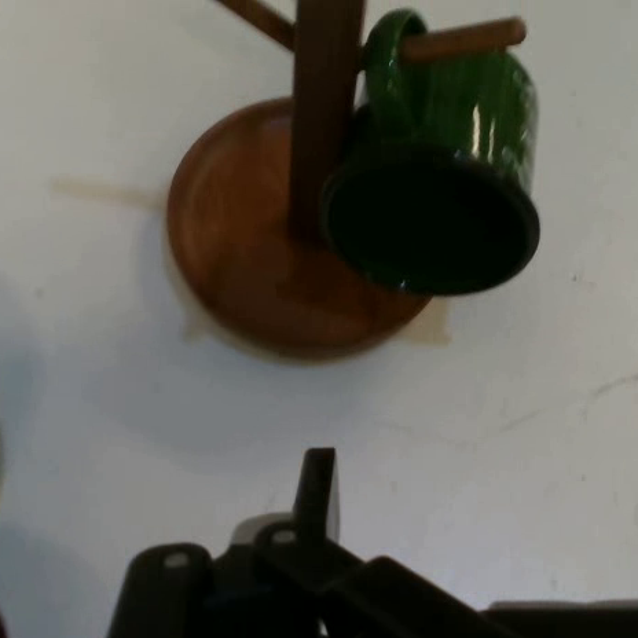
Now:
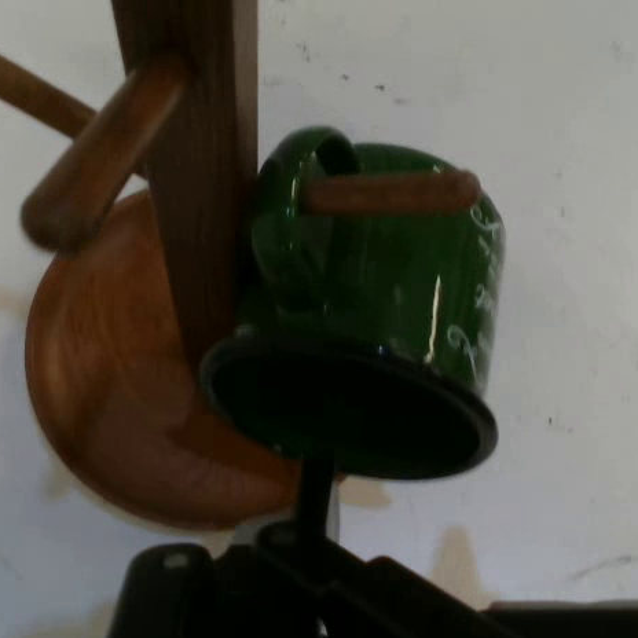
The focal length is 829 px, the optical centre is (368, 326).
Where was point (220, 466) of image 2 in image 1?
[319, 310]
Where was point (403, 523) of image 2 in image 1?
[463, 353]
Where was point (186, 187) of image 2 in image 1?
[322, 41]
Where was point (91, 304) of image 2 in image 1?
[211, 194]
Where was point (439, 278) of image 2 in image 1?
[493, 116]
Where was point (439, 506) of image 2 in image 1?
[490, 341]
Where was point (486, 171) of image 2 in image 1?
hidden
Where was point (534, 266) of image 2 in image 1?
[556, 162]
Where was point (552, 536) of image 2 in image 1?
[581, 362]
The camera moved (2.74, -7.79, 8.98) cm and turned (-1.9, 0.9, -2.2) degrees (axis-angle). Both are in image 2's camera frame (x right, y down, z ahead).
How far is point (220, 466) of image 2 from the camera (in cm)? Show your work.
In image 1: (319, 310)
Lens distortion: small
With the camera's turn undone = (319, 310) rotated by (1.9, -0.9, 2.2) degrees = (307, 280)
Parallax in y = 280 − 466 = -186 px
Pixels from centre = 280 − 326 = -46 px
Depth = (focal length × move down − pixels from centre × move ahead) ÷ parallax = (829 × (-7.79) − (-46) × 8.98) ÷ (-186) = (-6457.91 − (-413.08)) ÷ (-186) = -6044.83 ÷ (-186) = 32.5 cm
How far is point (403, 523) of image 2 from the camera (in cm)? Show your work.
In image 1: (463, 353)
Lens distortion: small
With the camera's turn undone = (463, 353) rotated by (1.9, -0.9, 2.2) degrees = (449, 329)
Parallax in y = 329 − 523 = -194 px
Pixels from centre = 329 − 326 = 3 px
Depth = (focal length × move down − pixels from centre × move ahead) ÷ parallax = (829 × (-7.79) − 3 × 8.98) ÷ (-194) = (-6457.91 − 26.94) ÷ (-194) = -6484.85 ÷ (-194) = 33.4 cm
